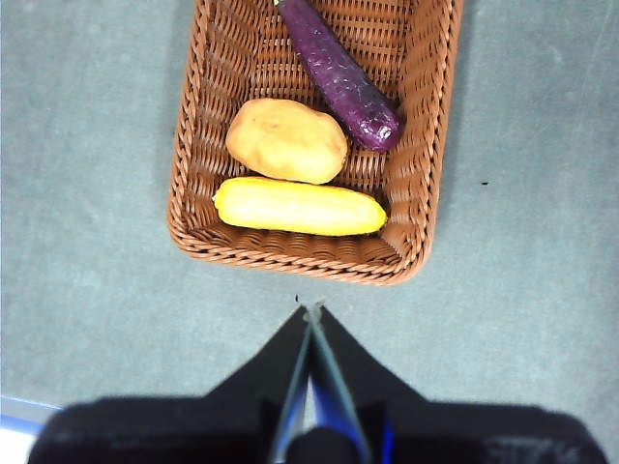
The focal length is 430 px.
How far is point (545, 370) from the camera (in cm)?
36.2
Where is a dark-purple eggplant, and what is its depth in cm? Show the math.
Location: (340, 76)
Edge pixels: (317, 86), (351, 59)
Size in the image = sqrt((351 - 317)^2 + (86 - 59)^2) = 43 px
Real size: about 3.2 cm
Depth = focal length * real size / size in the image = 430 * 3.2 / 43 = 32.0 cm
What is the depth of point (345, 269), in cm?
30.7
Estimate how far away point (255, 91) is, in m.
0.376
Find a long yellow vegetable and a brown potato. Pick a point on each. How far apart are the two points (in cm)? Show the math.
Long yellow vegetable: pixel (298, 205), depth: about 32.5 cm
Brown potato: pixel (287, 140), depth: about 30.9 cm
Offset across the image: about 4.6 cm
Depth offset = 32.5 - 30.9 = 1.6 cm
Distance = sqrt(offset across the image^2 + depth offset^2) = sqrt(4.6^2 + 1.6^2) = 4.9 cm
